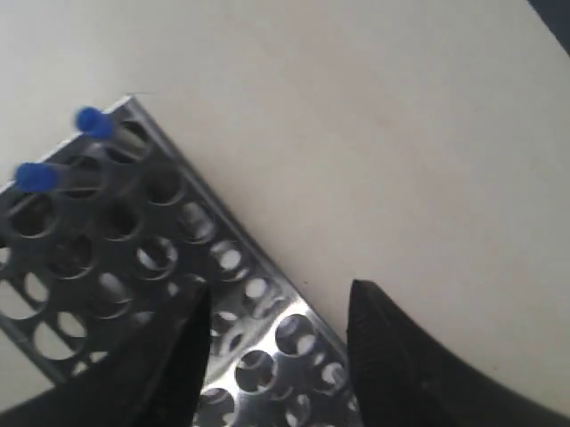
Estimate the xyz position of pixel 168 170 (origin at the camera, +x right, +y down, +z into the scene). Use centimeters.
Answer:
(-5.6, -1.2, 21.5)

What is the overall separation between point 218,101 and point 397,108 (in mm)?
137

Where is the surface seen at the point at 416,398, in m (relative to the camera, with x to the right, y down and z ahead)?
(0.021, 0.032, 0.070)

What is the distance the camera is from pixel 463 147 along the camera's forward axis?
13.72 inches

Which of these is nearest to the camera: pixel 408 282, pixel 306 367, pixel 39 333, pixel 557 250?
pixel 39 333

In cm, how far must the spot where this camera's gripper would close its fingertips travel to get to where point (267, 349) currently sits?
11.3

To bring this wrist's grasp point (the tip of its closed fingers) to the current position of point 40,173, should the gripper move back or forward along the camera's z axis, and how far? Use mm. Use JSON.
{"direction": "forward", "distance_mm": 52}

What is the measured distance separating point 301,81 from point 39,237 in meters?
0.20

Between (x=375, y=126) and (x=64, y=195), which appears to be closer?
(x=64, y=195)

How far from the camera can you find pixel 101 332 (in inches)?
8.12

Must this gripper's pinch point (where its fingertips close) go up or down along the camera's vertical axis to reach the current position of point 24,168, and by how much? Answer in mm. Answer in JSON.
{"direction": "up", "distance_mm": 42}

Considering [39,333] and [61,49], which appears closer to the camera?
[39,333]

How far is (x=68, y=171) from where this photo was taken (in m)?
0.20

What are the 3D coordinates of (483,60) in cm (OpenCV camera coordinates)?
(16.0, -10.9, 35.6)

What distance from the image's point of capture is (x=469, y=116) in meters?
0.35

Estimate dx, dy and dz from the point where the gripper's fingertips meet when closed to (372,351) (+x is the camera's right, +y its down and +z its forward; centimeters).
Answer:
(2.0, 0.2, -2.3)

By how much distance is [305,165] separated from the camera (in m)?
0.32

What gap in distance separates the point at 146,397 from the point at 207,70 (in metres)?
0.27

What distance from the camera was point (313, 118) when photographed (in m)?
0.32

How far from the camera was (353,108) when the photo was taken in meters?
0.33

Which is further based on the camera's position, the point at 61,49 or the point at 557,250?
the point at 557,250

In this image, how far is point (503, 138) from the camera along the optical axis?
35.6 centimetres

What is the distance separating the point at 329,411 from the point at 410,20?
0.28 metres

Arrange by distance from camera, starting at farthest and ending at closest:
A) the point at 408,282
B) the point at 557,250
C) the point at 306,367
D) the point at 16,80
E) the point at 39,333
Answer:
the point at 557,250
the point at 408,282
the point at 16,80
the point at 306,367
the point at 39,333

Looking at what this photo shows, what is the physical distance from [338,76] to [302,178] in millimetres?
82

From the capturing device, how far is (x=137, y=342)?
0.273 ft

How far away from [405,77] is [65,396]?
327 mm
